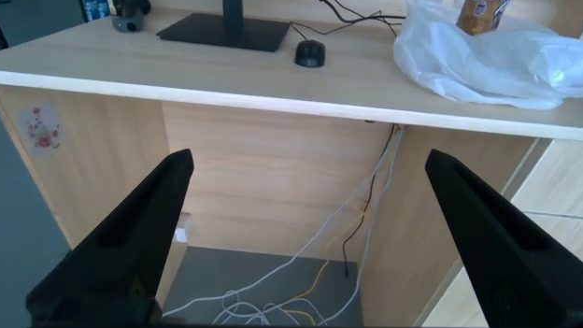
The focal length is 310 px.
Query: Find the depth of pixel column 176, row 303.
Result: 1.100 meters
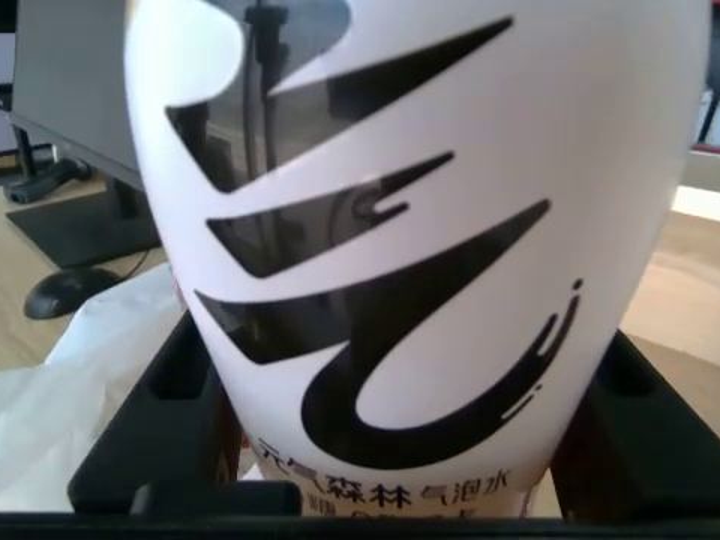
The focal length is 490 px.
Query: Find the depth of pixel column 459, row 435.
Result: 0.069 meters
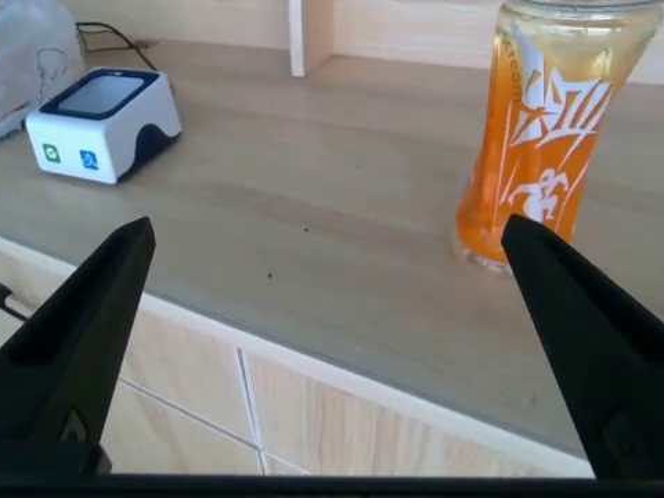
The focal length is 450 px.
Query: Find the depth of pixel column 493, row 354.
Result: 0.256 meters
